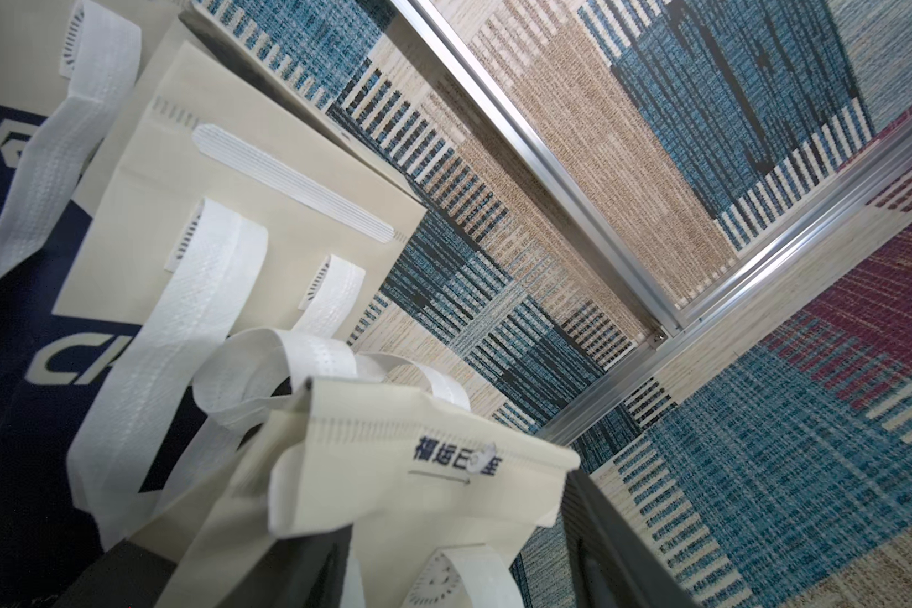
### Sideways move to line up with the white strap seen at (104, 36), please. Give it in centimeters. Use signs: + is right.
-15.6

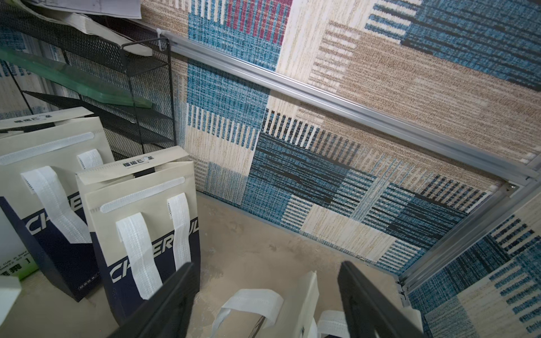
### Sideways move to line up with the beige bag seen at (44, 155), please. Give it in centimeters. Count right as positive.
-28.6

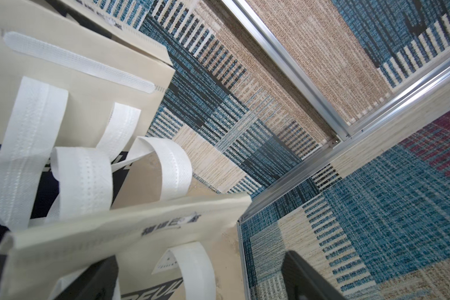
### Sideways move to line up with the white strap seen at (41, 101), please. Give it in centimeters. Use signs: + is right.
-10.5

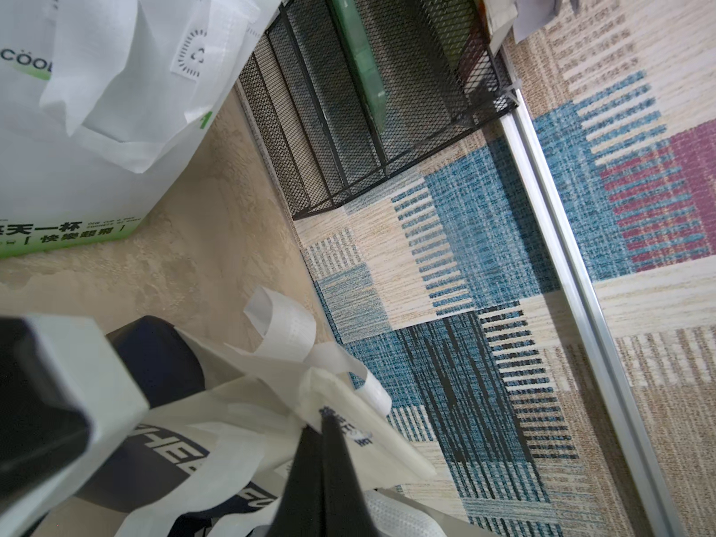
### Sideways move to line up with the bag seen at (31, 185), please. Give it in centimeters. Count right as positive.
-18.7

